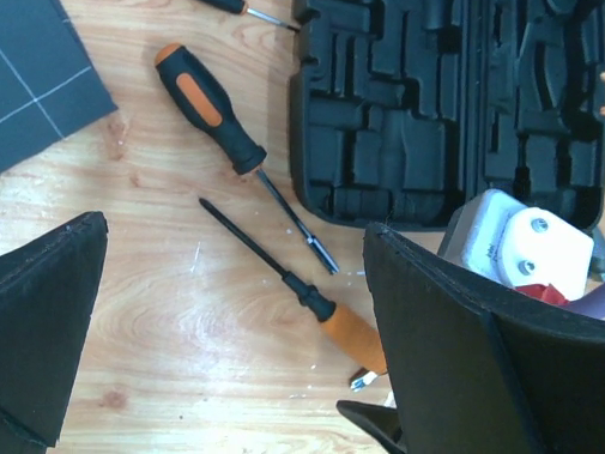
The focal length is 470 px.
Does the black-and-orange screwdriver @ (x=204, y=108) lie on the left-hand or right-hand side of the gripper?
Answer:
left
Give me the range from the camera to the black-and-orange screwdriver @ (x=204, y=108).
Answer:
approximately 29.5 cm
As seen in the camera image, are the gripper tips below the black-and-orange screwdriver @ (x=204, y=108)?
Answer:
yes
